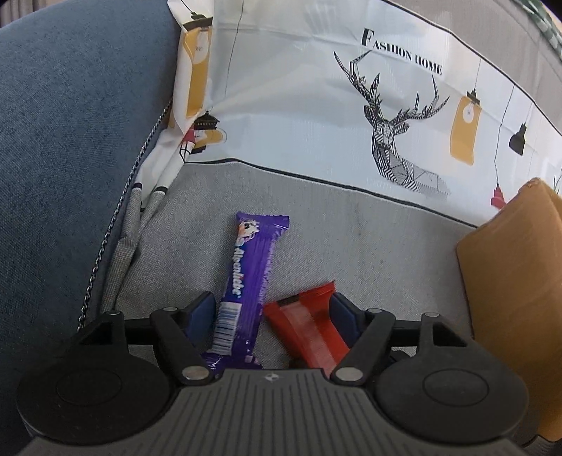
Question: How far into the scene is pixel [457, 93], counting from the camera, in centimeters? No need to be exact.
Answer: About 29 cm.

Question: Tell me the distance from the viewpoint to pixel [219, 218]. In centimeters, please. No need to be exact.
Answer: About 21 cm.

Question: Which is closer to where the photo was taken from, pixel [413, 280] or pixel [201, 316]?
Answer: Pixel [201, 316].

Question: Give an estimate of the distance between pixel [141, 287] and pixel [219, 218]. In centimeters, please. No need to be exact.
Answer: About 9 cm.

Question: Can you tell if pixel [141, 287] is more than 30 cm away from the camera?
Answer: Nope.

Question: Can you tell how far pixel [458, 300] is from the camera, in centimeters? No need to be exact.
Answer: About 21 cm.

